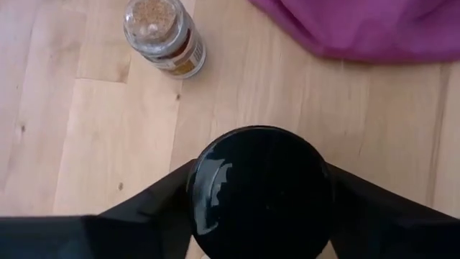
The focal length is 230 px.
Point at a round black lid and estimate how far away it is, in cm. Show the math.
Location: (259, 187)
Edge pixels: (187, 192), (332, 192)
Span in the image = 332 − 187 = 145 px
True span ≈ 4.8 cm
Distance = focal length × true span / span in the image = 230 × 4.8 / 145 = 7.6 cm
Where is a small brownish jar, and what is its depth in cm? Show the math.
Location: (163, 37)
Edge pixels: (136, 50), (192, 22)
Span in the image = √((192 − 136)² + (50 − 22)²) = 63 px
True span ≈ 3.7 cm
Distance = focal length × true span / span in the image = 230 × 3.7 / 63 = 13.5 cm
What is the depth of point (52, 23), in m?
0.20
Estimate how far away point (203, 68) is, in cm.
18.5
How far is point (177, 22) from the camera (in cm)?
13.0
